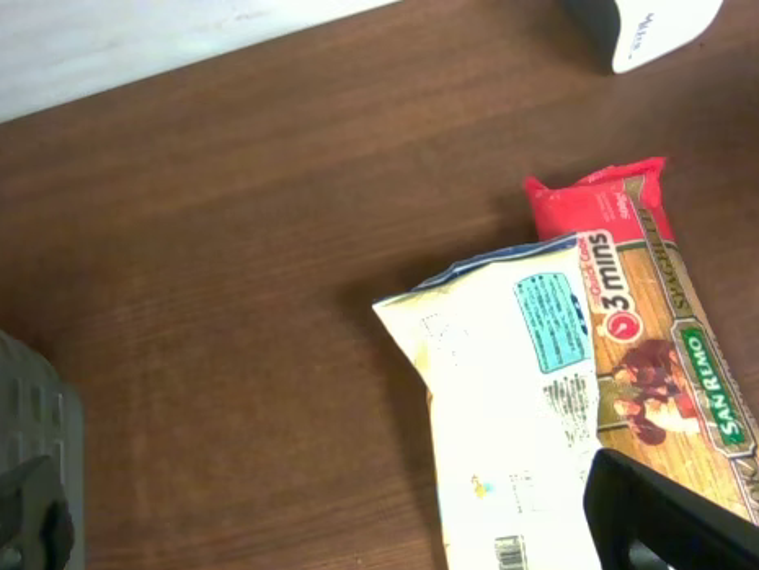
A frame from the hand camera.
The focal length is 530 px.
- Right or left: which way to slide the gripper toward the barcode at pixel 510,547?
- right
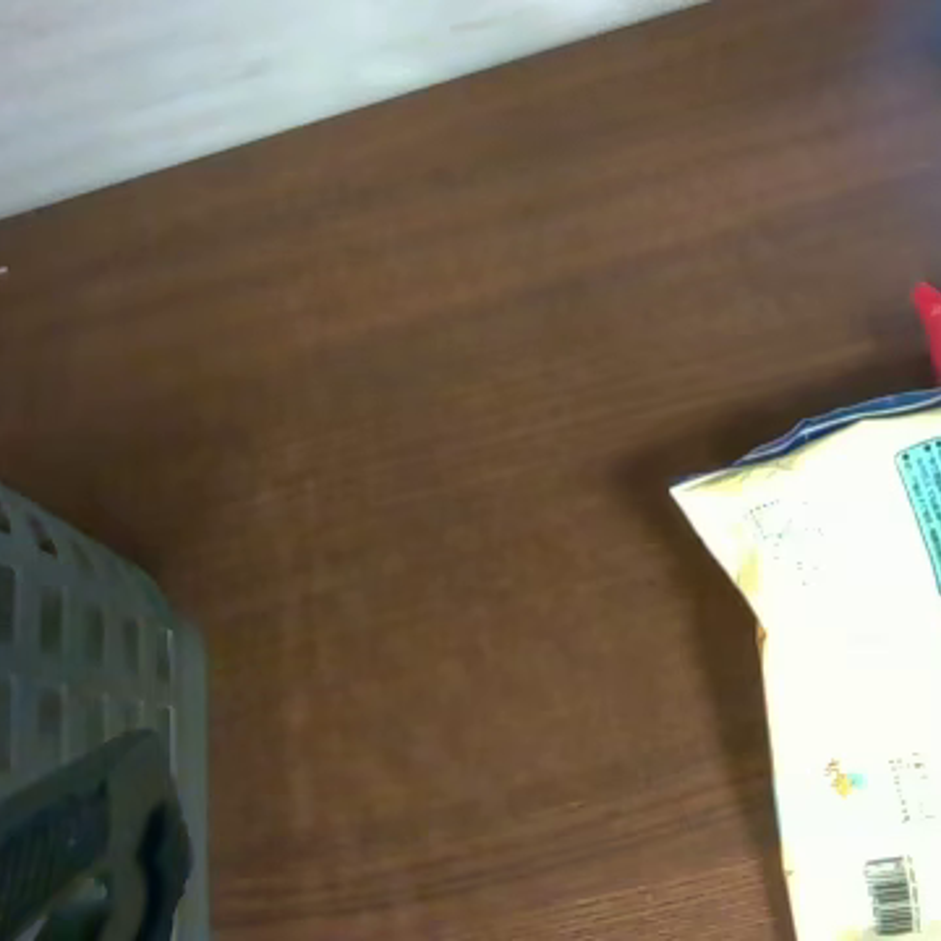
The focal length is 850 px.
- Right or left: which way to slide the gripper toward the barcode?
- right
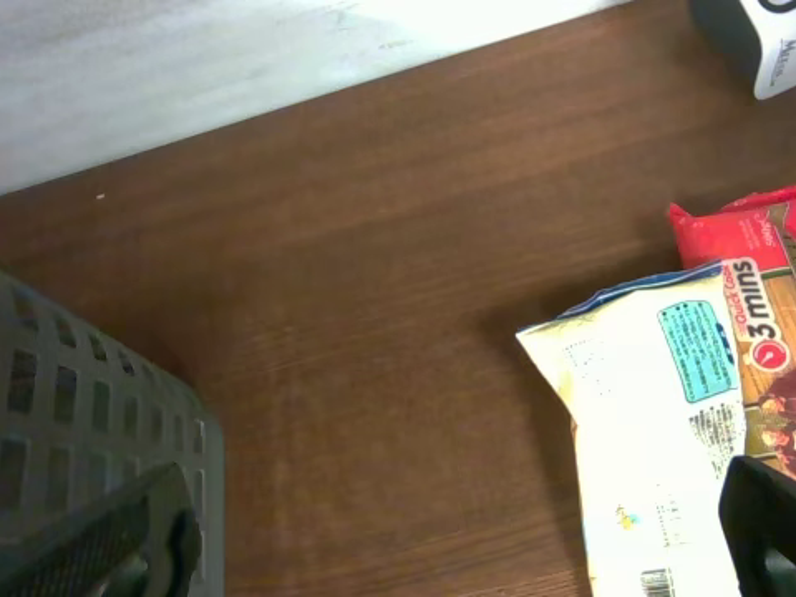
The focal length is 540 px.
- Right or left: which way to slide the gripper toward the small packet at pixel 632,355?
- right
